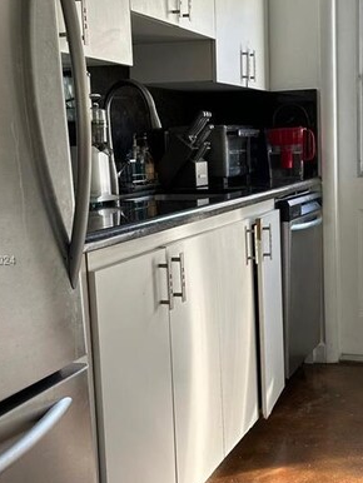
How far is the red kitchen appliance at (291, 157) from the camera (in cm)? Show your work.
Edges: (289, 127), (289, 181)
Physical size: about 25.4 cm
Size in pixels = 181 - 127 = 54 px
Focal length: about 730 px
Distance from the camera = focal length * physical size / size in pixels = 730 * 25.4 / 54 = 343.4 cm
